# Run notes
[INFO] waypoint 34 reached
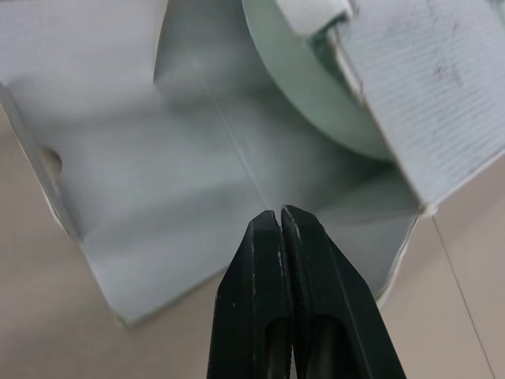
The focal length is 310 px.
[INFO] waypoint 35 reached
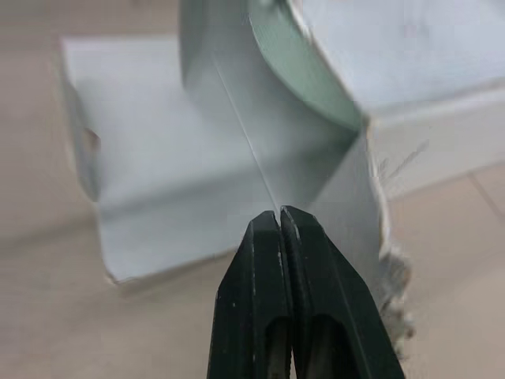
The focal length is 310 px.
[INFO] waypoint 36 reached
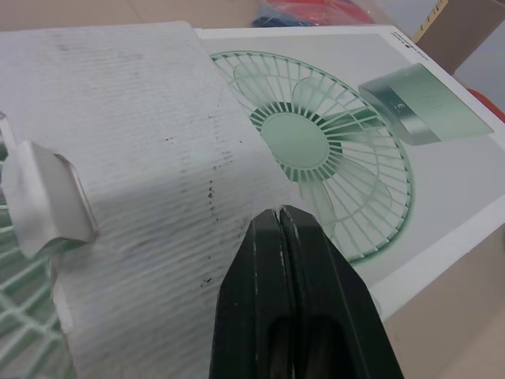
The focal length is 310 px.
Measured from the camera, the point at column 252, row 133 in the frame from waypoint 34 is 161 mm away.
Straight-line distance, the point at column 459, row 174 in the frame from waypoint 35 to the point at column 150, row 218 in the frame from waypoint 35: 211 mm.
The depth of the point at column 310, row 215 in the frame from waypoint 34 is 83 mm.
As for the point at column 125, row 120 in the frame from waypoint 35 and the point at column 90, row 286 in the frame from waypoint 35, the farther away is the point at column 125, row 120 in the frame from waypoint 35.
